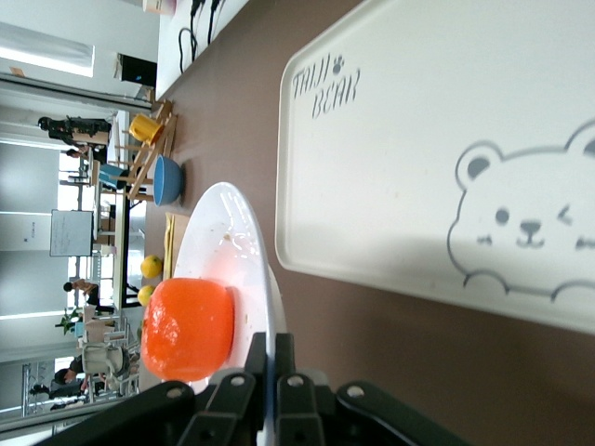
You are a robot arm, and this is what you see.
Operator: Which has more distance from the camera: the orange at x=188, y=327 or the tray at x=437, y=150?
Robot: the tray
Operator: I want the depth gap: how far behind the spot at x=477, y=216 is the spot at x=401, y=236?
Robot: 5.8 centimeters
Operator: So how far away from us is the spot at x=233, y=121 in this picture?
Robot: 64.7 centimeters
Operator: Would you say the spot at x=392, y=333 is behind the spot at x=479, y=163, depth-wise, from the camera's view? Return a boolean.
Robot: true
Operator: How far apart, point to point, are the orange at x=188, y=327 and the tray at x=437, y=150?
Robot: 22.1 centimeters
